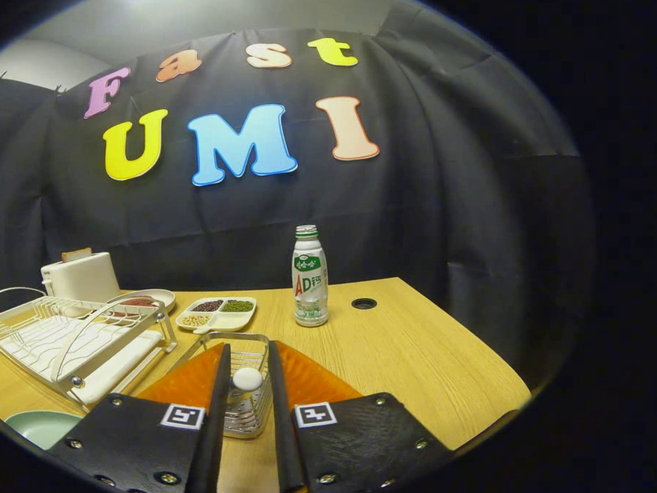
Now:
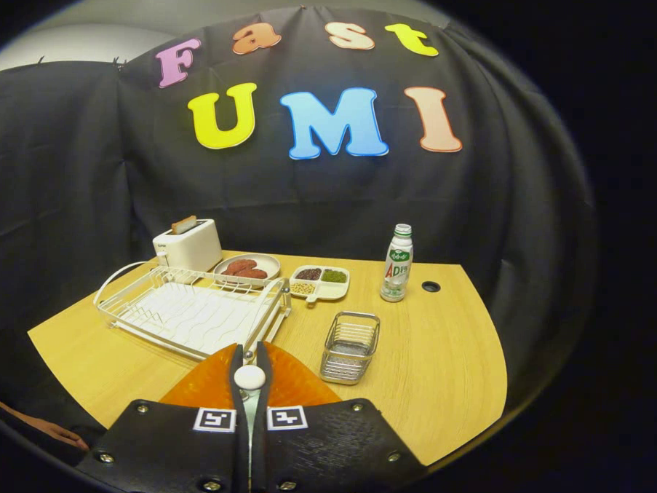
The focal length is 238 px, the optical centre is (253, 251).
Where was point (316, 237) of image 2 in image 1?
[223, 270]
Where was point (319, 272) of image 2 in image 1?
[220, 304]
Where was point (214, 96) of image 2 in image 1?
[128, 125]
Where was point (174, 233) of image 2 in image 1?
[63, 262]
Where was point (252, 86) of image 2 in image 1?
[164, 112]
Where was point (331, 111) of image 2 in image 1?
[237, 131]
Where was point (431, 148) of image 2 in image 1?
[345, 157]
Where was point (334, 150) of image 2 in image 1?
[239, 171]
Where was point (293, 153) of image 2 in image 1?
[196, 179]
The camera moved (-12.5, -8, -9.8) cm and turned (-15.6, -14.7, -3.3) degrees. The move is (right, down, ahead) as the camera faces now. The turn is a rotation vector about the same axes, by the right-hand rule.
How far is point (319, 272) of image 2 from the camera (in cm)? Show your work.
Same point in image 1: (220, 304)
Lens distortion: too large to triangulate
Estimated depth ≈ 65.2 cm
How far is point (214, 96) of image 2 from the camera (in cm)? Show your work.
Same point in image 1: (128, 125)
Lens distortion: too large to triangulate
Estimated depth ≈ 73.7 cm
